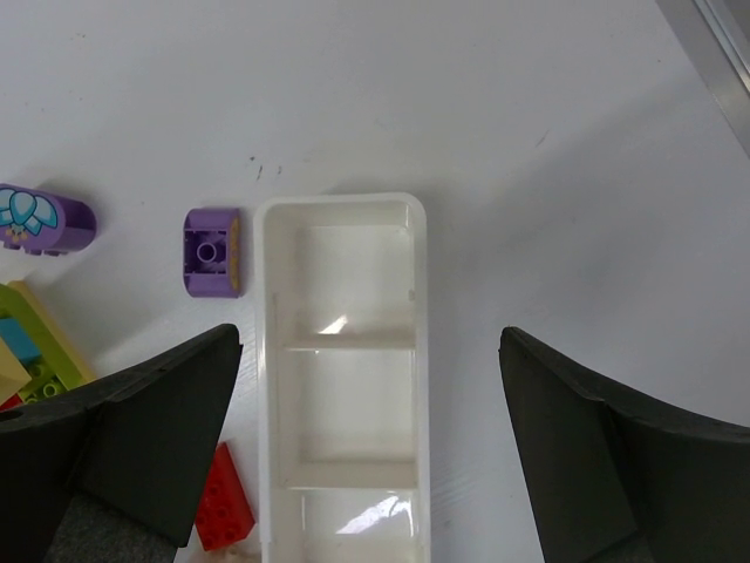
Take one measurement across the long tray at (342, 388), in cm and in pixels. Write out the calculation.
Physical size ≈ 9.8 cm
Edges: (258, 379), (428, 377)
Size in the image = √((428 - 258)² + (379 - 377)²) = 170 px
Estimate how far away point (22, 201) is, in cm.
30.4
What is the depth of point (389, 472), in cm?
30.3
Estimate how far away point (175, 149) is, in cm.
32.9
